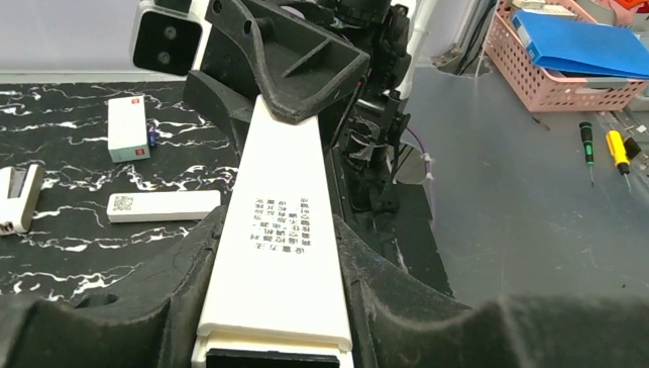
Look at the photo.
### Depth check: which is nearer the camera, the white strip seen at (x=164, y=206) or the spot at pixel (x=420, y=304)?
The spot at pixel (x=420, y=304).

### Roughly how far is the white strip seen at (x=164, y=206) from the spot at pixel (x=258, y=71) in the actual scene? Give it in cm.
Approx. 42.8 cm.

### How far off is the spot at pixel (x=381, y=162) from whoever took this picture? Give it in cm.
Approx. 65.9 cm.

### depth of the spot at pixel (x=395, y=185)
Give it in cm.
Approx. 67.1 cm.

